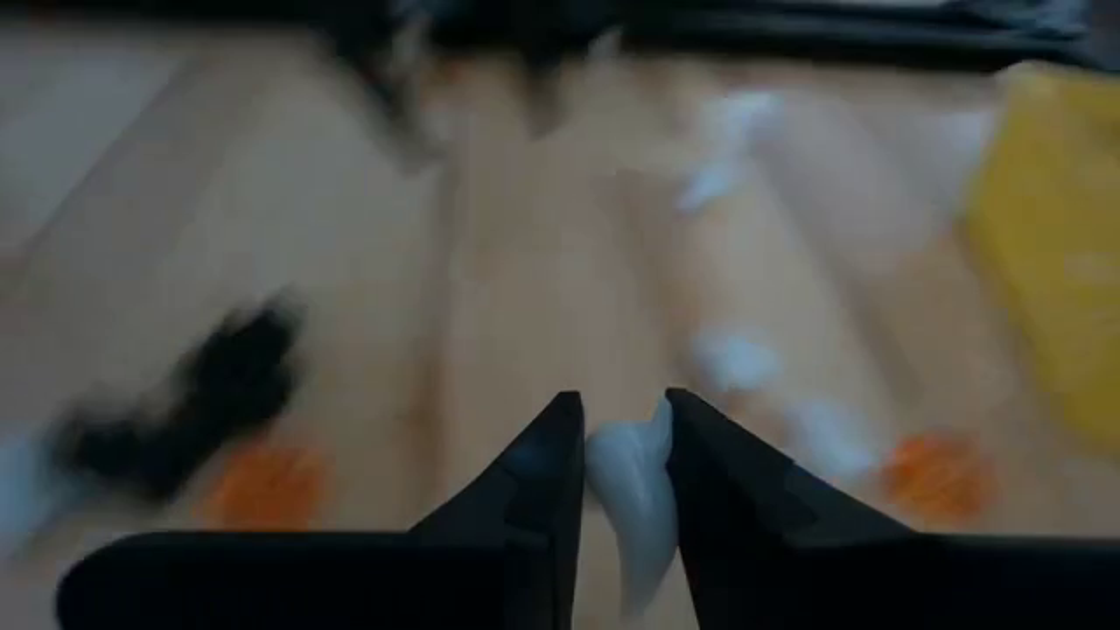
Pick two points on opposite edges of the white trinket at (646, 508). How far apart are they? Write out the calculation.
Real span ≈ 1.2 cm
Edge pixels: (605, 510), (677, 507)
Span in pixels = sqrt((677 - 605)^2 + (510 - 507)^2) = 72 px
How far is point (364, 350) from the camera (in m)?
0.166
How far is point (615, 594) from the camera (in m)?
0.126
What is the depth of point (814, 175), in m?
0.263
